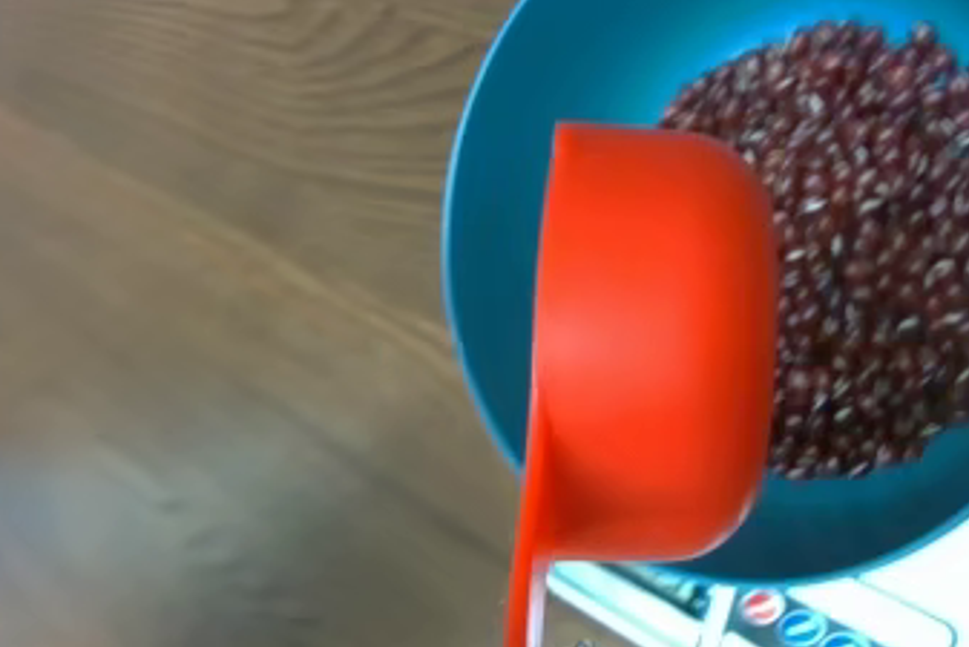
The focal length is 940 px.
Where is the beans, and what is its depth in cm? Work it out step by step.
Pixel: (898, 199)
Edge pixels: (817, 25), (944, 425)
Size in pixels = sqrt((944 - 817)**2 + (425 - 25)**2) = 420 px
Real size ~ 11.2 cm
Depth = focal length * real size / size in pixels = 940 * 11.2 / 420 = 25.1 cm
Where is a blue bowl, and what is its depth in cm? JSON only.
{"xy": [496, 199], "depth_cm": 26.9}
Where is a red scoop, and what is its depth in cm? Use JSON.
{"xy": [648, 314], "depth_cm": 9.3}
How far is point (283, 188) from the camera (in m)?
0.467
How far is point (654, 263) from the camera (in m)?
0.094
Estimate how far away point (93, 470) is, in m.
0.589
